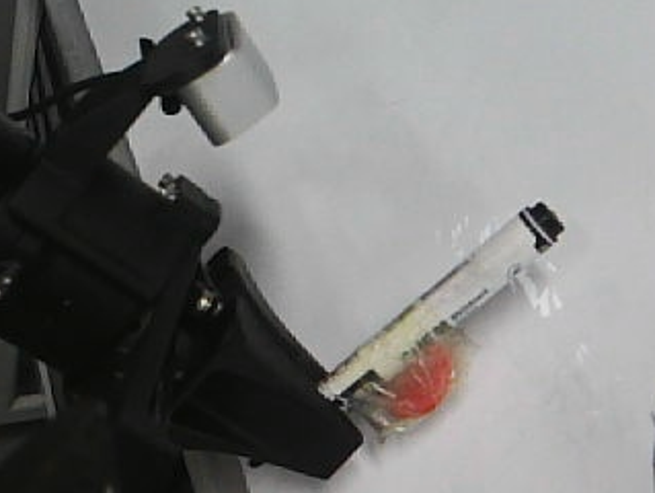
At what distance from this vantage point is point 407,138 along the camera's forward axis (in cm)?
41.6

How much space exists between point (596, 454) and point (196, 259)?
0.141 meters

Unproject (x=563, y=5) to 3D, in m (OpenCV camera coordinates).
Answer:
(0.096, -0.098, 0.401)

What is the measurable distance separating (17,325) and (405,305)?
5.51 inches

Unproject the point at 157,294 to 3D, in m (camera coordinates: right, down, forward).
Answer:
(-0.051, 0.014, 0.310)

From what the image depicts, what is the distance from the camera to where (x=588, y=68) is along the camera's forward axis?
15.03 inches

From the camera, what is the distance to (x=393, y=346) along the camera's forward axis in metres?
0.357

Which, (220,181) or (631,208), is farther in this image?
(220,181)

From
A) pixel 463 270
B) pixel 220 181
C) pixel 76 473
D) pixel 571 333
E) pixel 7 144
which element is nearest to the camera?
pixel 76 473

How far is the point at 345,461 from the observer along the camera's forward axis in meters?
0.356

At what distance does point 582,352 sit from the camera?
0.335 m

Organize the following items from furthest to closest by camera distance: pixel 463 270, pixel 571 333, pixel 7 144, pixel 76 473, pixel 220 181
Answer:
pixel 220 181 → pixel 463 270 → pixel 571 333 → pixel 7 144 → pixel 76 473

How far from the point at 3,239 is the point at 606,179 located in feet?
0.669

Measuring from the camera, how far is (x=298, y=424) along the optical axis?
1.125ft

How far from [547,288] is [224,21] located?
0.475ft

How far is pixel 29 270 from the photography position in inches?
11.95

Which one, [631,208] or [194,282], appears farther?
[631,208]

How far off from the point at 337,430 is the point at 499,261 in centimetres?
8.4

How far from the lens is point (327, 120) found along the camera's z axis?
1.463 ft

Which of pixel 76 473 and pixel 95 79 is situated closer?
pixel 76 473

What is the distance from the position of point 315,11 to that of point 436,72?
87 mm

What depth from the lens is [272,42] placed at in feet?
1.597

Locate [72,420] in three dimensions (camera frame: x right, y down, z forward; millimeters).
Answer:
(-26, 18, 106)
